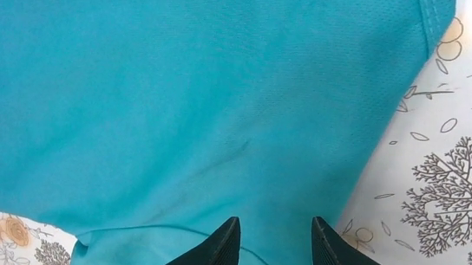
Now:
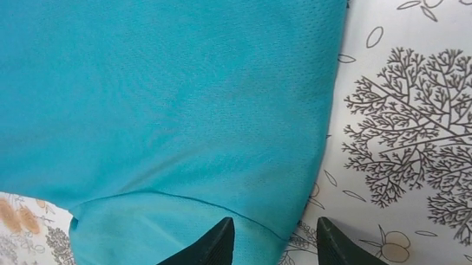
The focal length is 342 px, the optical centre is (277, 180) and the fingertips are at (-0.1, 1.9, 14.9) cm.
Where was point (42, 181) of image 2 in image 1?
[48, 204]
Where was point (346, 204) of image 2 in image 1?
[396, 251]
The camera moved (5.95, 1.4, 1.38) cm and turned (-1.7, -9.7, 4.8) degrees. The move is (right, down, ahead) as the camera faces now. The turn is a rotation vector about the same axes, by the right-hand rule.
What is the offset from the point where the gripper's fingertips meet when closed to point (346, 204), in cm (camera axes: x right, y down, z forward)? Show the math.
In image 1: (396, 251)
Lens distortion: small
With the camera's turn undone = (396, 251) rotated by (1.7, 9.7, -4.8) degrees = (470, 232)
Parallax in x = 470 - 346 = 124 px
Pixels from centre = 470 - 277 = 193 px
Depth = (focal length * move right - pixels from centre * move ahead) / parallax = (342 * 5.95 - 193 * 1.38) / 124 = (2034.9 - 266.34) / 124 = 1768.56 / 124 = 14.3 cm
Right of the camera = (x - centre x) * depth / focal length = (346 - 277) * 14.3 / 342 = 2.9 cm
Down from the camera = (y - centre y) * depth / focal length = (204 - 180) * 14.3 / 342 = 1.0 cm
Offset = (right, down, depth) - fingertips = (2.9, 1.0, 14.3) - (-0.1, 1.9, 14.9) = (3.0, -0.9, -0.6) cm
Is that point where the fingertips would close? maybe
